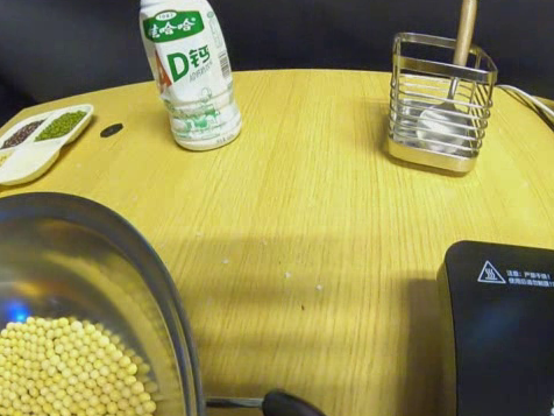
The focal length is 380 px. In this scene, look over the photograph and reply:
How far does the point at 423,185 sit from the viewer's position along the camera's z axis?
0.283 m

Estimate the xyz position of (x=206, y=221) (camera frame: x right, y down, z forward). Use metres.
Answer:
(-0.051, 0.011, 0.271)

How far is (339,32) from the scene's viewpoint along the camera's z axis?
0.549m

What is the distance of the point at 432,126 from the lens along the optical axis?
0.903ft

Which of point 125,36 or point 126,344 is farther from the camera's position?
point 125,36

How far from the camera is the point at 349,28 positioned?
1.778 ft

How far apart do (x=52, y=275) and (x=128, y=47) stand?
520 mm

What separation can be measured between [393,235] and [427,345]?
0.293 ft

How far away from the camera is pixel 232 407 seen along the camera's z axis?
15.7 cm

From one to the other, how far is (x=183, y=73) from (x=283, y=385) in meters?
0.269

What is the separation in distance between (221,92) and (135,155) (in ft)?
0.389

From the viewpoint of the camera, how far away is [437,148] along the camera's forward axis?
0.281 meters

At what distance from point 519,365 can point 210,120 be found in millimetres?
305

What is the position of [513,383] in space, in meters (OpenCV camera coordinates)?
(0.095, 0.070, 0.109)

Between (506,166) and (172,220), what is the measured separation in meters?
0.300

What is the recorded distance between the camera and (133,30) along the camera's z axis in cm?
52.3

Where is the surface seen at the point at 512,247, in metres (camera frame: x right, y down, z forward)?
(0.119, 0.016, 0.162)

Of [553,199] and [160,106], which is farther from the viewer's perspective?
[160,106]

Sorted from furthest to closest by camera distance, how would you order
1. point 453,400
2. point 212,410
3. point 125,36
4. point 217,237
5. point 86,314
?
1. point 125,36
2. point 217,237
3. point 86,314
4. point 212,410
5. point 453,400

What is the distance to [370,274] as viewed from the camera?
0.723ft

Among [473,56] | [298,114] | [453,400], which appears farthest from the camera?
[298,114]

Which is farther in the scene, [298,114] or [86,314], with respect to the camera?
[298,114]

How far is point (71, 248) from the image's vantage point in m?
0.170
